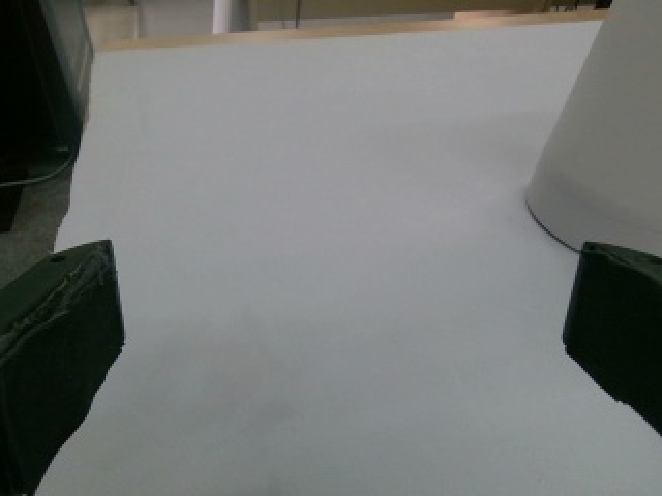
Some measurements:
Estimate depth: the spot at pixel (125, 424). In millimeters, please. 145
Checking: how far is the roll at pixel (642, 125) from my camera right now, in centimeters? 18.0
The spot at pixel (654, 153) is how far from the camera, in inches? 7.2
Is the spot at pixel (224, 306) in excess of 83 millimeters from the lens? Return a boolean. true
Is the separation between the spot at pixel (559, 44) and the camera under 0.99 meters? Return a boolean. true
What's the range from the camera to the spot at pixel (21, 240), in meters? 1.047
